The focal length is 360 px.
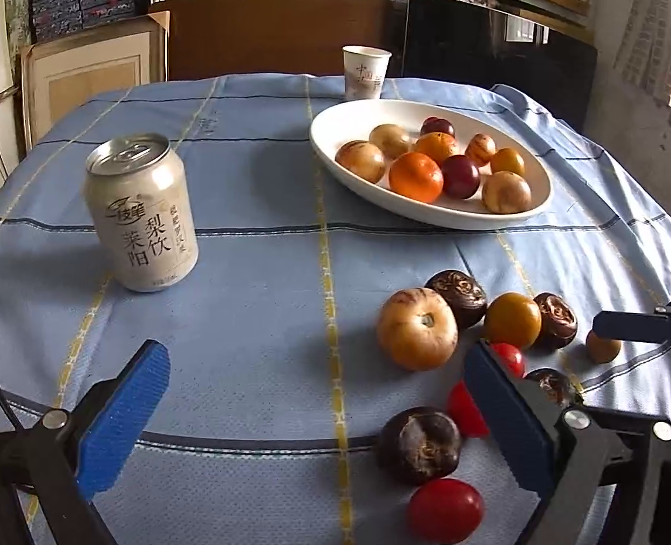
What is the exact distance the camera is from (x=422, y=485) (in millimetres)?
140

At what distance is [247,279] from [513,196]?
229mm

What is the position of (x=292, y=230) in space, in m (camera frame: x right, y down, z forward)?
(-0.033, -0.033, 0.276)

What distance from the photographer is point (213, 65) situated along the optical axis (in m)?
1.095

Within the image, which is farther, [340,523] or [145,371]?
[340,523]

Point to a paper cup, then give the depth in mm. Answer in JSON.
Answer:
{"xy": [366, 73], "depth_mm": 460}

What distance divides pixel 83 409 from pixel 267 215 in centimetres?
23.3

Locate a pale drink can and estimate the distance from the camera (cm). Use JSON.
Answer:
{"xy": [142, 221], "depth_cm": 17.7}

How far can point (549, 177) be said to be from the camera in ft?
1.046

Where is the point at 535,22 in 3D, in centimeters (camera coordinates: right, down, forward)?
(83.1, -97.7, 102.5)

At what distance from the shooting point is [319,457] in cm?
15.9

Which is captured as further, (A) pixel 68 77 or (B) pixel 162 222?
(A) pixel 68 77

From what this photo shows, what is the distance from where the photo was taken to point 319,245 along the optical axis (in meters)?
0.266

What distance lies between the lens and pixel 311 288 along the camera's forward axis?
23.6 centimetres

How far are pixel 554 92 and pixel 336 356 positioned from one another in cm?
162.9

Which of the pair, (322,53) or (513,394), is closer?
(513,394)

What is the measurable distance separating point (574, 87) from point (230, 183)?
1653mm

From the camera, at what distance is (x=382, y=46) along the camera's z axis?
1.144 metres

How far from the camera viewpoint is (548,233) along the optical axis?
30.9 centimetres

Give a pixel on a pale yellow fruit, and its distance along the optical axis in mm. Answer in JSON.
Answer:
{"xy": [418, 336], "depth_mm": 182}

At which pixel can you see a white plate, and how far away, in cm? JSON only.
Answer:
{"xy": [438, 214], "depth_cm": 25.4}
